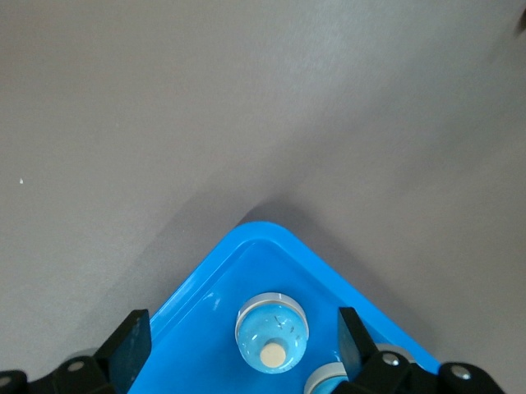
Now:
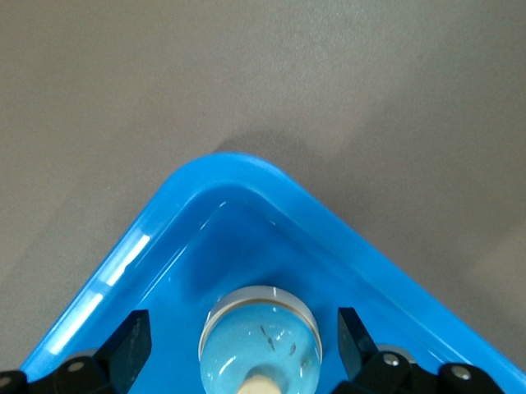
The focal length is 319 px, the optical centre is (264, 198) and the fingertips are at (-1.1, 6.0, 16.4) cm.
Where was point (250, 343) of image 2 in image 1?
[267, 326]
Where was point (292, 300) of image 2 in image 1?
[290, 301]
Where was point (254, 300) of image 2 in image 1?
[269, 301]
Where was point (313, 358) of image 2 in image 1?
[303, 335]
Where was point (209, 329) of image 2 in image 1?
[242, 318]
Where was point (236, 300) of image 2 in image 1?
[258, 301]
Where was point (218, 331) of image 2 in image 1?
[248, 319]
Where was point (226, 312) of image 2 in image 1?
[252, 308]
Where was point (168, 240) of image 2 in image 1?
[220, 268]
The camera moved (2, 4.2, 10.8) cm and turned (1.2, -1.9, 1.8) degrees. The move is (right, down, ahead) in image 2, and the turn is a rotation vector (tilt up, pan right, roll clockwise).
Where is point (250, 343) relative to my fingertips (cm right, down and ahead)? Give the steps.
Match in image 1: (267, 326)
Lens distortion: small
With the camera's turn undone = (267, 326) rotated by (-1.2, 1.9, -1.8) degrees = (282, 334)
Parallax in x = 282 − 250 = 32 px
Pixels from centre = 282 − 264 = 18 px
Depth = (focal length × move right − pixels from centre × move ahead) / parallax = (319 × 2 − 18 × 10.8) / 32 = (638 − 194.4) / 32 = 443.6 / 32 = 13.9 cm
Right of the camera = (x − centre x) × depth / focal length = (250 − 264) × 13.9 / 319 = -0.6 cm
Down from the camera = (y − centre y) × depth / focal length = (343 − 198) × 13.9 / 319 = 6.3 cm
From the fingertips = (right, down, depth) − fingertips = (-0.6, 6.3, 13.9) − (-1.1, 6.0, 16.4) = (0.5, 0.3, -2.5) cm
Would the fingertips close on that exact spot? maybe
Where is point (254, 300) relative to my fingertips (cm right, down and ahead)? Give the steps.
Match in image 1: (269, 301)
Lens distortion: small
With the camera's turn undone = (269, 301) rotated by (-1.2, 1.9, -1.8) degrees = (283, 308)
Parallax in x = 283 − 254 = 29 px
Pixels from centre = 283 − 264 = 19 px
Depth = (focal length × move right − pixels from centre × move ahead) / parallax = (319 × 2 − 19 × 10.8) / 29 = (638 − 205.2) / 29 = 432.8 / 29 = 14.9 cm
Right of the camera = (x − centre x) × depth / focal length = (254 − 264) × 14.9 / 319 = -0.5 cm
Down from the camera = (y − centre y) × depth / focal length = (300 − 198) × 14.9 / 319 = 4.8 cm
From the fingertips = (right, down, depth) − fingertips = (-0.5, 4.8, 14.9) − (-1.1, 6.0, 16.4) = (0.6, -1.2, -1.5) cm
Would the fingertips close on that exact spot? maybe
